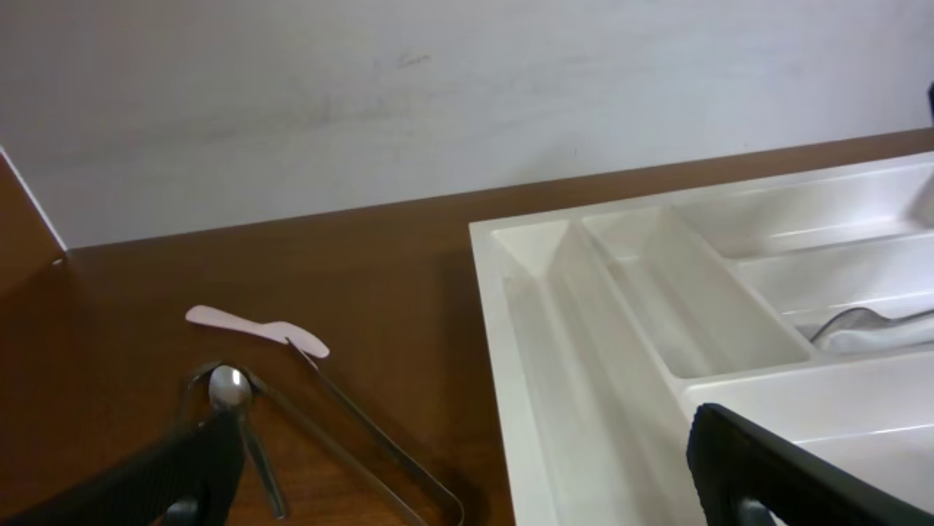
fingertips—the spoon @ (228, 385) distance (millimetres)? Just the number.
308
